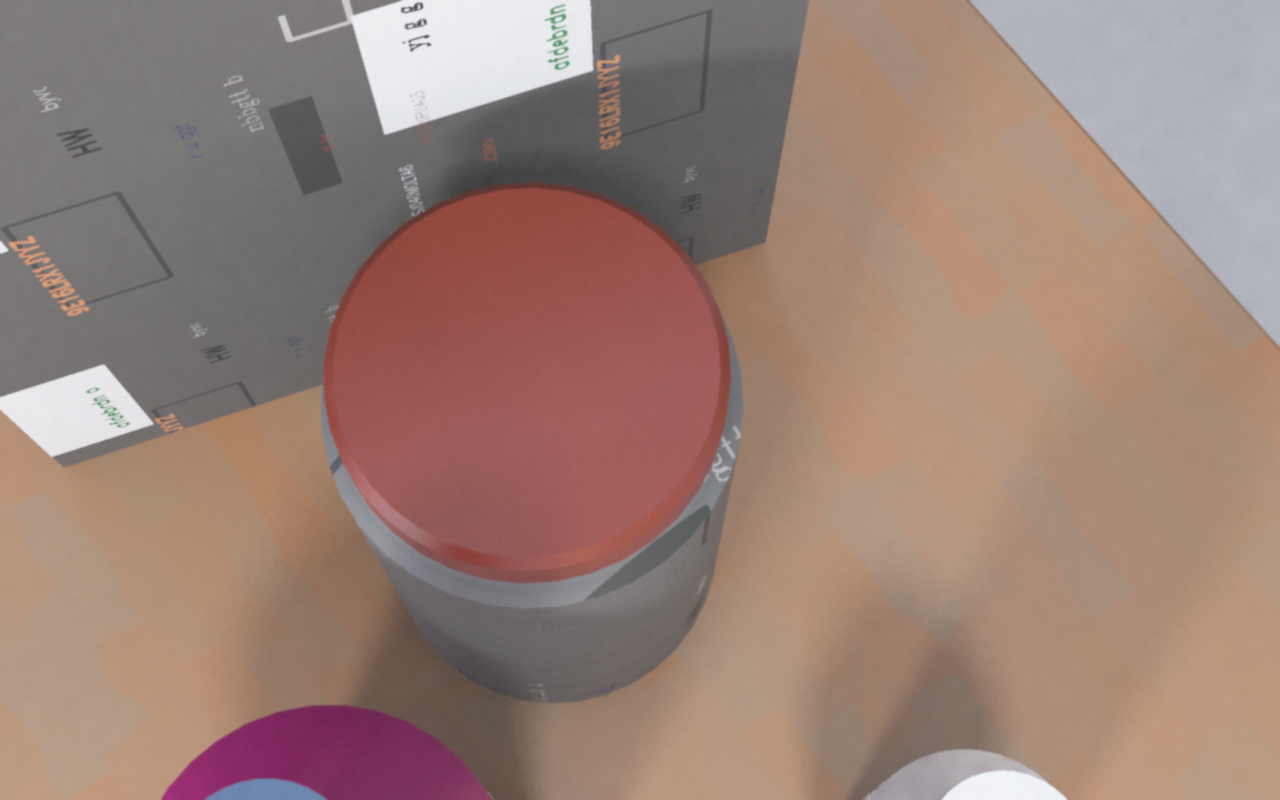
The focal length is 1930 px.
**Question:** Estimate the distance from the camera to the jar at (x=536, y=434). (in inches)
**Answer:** 14in

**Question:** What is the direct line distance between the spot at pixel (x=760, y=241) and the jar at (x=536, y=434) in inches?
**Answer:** 7in

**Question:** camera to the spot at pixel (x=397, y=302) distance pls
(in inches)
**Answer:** 14in

